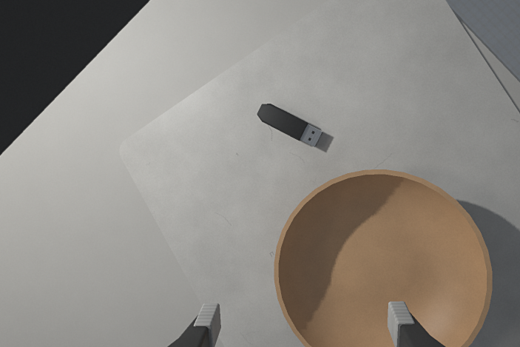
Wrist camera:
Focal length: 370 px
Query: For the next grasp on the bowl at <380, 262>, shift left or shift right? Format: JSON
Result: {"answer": "right"}
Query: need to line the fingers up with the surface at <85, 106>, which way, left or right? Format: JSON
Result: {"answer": "left"}
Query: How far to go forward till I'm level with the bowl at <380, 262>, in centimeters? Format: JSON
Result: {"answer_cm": 8.2}
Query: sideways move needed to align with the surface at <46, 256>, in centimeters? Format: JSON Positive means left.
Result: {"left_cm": 21.2}
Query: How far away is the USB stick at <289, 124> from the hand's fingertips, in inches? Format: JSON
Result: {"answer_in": 5.2}
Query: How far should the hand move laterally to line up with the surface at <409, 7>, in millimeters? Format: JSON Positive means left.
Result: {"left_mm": -72}
